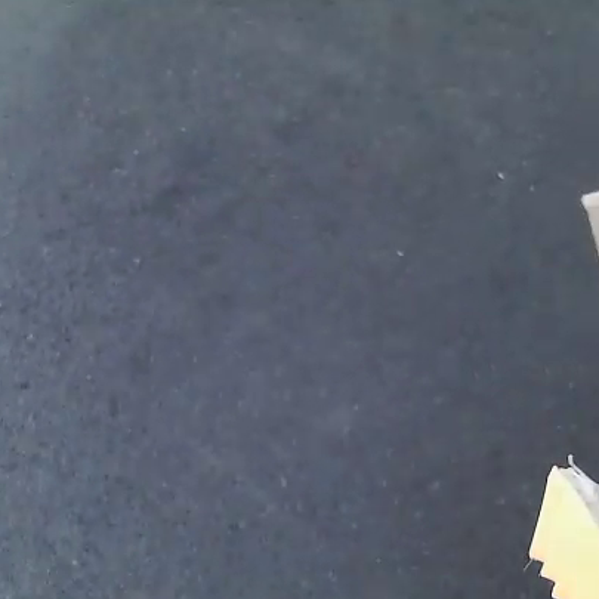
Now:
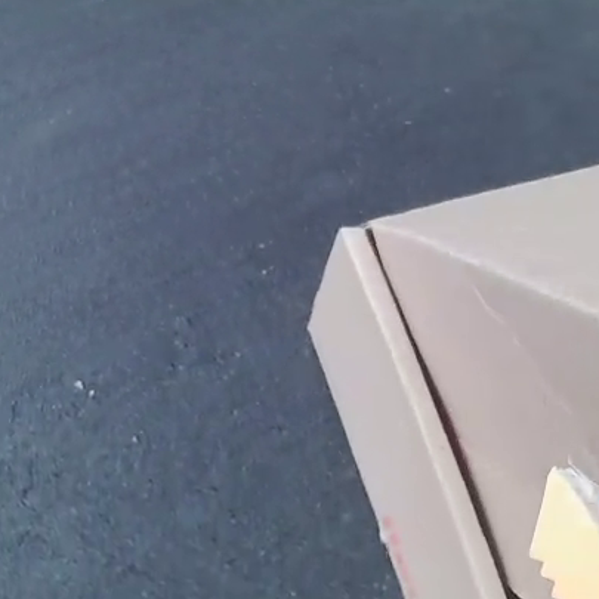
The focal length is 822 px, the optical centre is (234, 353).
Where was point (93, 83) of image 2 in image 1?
[391, 369]
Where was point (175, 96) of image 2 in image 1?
[480, 399]
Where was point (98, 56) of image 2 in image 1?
[396, 333]
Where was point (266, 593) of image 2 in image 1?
out of view
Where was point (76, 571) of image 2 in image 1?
out of view
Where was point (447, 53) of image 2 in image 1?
out of view
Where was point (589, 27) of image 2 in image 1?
out of view
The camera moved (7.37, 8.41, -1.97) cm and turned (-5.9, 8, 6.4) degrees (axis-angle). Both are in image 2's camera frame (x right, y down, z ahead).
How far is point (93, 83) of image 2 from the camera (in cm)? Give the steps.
In image 1: (391, 369)
Lens distortion: too large to triangulate
Depth by eye ≈ 32.2 cm
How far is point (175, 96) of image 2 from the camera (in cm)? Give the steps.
In image 1: (480, 399)
Lens distortion: too large to triangulate
Depth by eye ≈ 32.1 cm
